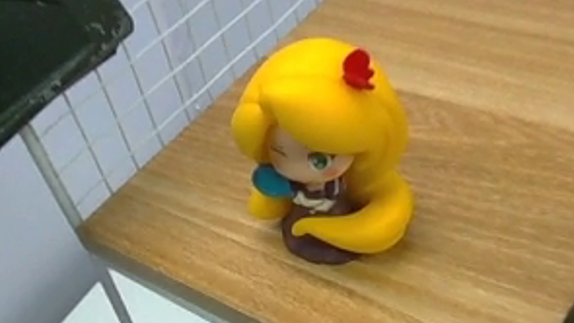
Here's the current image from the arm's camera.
<question>How long is the yellow-haired big-headed plastic doll located at (320, 121), as best you can tell?</question>
<answer>54 mm.</answer>
<question>Please work out how wide the yellow-haired big-headed plastic doll located at (320, 121) is.</question>
<answer>36 mm.</answer>
<question>How far does the yellow-haired big-headed plastic doll located at (320, 121) lie from the point of view of this shot?</question>
<answer>166 mm.</answer>
